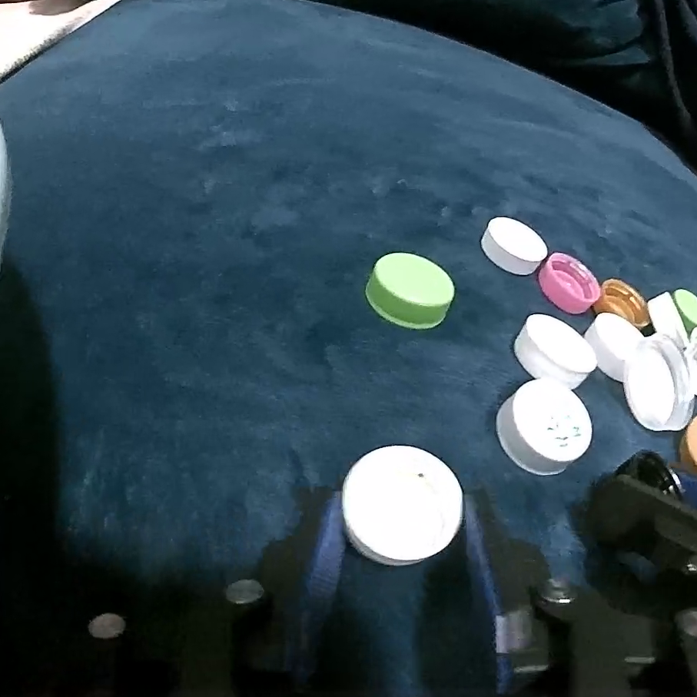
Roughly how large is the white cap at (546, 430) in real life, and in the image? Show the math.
Physical size: about 2.9 cm
Edge pixels: (512, 395), (575, 460)
Size in the image = sqrt((575 - 512)^2 + (460 - 395)^2) = 91 px
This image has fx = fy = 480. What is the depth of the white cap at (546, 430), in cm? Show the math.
Depth = focal length * physical size / size in the image = 480 * 2.9 / 91 = 15.3 cm
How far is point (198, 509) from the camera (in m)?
0.106
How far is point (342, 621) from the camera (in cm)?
10.3
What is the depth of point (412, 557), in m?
0.108
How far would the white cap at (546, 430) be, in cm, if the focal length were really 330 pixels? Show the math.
Depth = focal length * physical size / size in the image = 330 * 2.9 / 91 = 10.5 cm
